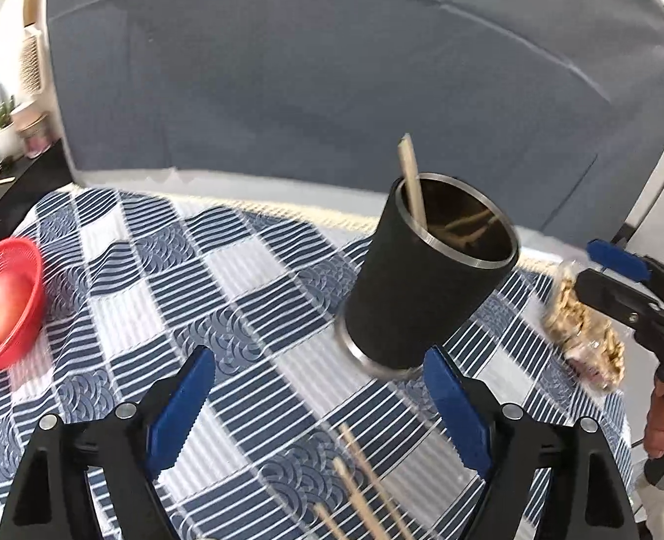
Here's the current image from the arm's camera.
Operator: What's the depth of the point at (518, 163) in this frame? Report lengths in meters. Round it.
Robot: about 0.40 m
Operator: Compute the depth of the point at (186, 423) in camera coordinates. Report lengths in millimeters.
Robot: about 78 mm
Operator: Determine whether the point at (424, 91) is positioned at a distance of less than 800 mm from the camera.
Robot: yes
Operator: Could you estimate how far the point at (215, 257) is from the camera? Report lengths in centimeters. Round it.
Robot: about 34 cm
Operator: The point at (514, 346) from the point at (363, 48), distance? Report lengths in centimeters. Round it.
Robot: about 42 cm
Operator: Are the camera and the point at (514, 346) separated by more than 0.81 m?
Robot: no
